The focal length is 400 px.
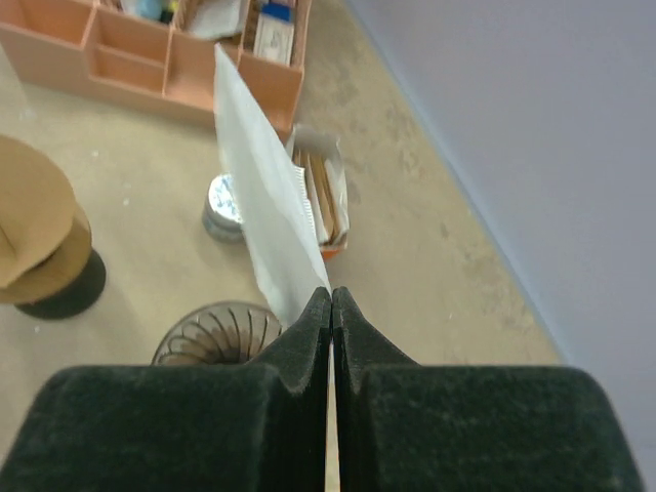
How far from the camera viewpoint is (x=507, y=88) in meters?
0.577

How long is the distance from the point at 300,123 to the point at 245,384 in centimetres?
60.8

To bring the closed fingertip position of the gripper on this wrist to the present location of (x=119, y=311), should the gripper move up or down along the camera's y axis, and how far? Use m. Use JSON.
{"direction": "down", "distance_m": 0.051}

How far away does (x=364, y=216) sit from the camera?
1.964ft

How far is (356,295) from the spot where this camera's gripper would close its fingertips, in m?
0.410

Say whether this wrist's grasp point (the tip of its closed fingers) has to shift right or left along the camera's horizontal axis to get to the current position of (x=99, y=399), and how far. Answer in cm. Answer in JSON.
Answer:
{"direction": "left", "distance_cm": 1.8}

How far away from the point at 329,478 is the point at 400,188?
1.897ft

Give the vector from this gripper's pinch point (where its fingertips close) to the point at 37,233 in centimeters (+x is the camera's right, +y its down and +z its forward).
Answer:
(-20.5, -2.8, 12.6)

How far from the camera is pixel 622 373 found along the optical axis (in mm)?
616

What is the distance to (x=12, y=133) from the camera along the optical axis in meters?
0.457

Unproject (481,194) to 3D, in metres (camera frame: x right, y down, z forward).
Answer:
(0.249, -0.097, 0.682)

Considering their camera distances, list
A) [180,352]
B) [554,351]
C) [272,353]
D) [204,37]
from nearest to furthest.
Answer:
[272,353] → [180,352] → [204,37] → [554,351]

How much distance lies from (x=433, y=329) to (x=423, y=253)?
0.115 metres

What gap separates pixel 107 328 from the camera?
0.436 metres

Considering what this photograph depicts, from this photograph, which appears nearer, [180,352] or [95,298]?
[180,352]

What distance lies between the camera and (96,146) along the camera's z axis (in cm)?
48.7

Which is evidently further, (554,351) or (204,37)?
(554,351)

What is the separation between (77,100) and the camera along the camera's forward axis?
0.494 metres

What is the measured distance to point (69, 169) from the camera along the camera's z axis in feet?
1.535

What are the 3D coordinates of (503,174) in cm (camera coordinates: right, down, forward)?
(26.9, -12.2, 63.8)

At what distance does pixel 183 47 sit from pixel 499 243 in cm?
55.7

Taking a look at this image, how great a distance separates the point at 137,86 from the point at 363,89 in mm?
345

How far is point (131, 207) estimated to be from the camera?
0.482m

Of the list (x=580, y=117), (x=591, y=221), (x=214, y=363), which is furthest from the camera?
(x=591, y=221)

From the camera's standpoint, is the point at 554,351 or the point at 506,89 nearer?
the point at 506,89

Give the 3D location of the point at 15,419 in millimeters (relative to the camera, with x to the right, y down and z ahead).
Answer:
(-309, 163, 386)

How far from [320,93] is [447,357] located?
446mm
